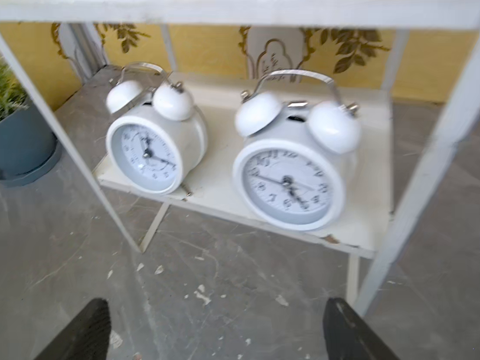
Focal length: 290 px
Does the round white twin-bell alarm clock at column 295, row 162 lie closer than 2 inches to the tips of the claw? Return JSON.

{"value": false}

